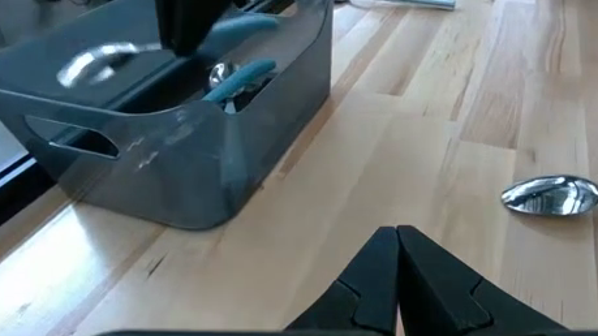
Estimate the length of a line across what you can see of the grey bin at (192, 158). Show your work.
True size ≈ 19.7 cm
Opposite edges: (44, 167), (331, 37)
Apparent size = √((331 - 44)² + (167 - 37)²) = 315 px
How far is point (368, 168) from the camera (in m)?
0.27
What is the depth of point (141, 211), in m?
0.23
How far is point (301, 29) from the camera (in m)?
0.34
